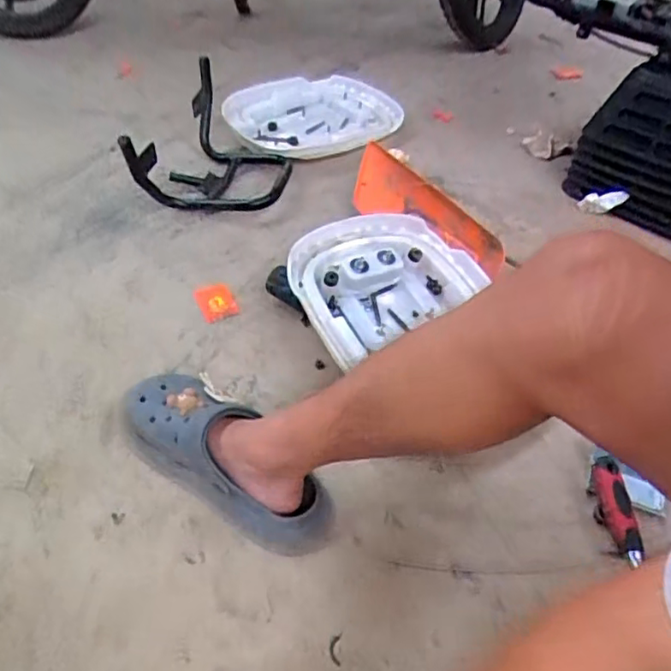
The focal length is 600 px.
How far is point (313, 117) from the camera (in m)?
1.195
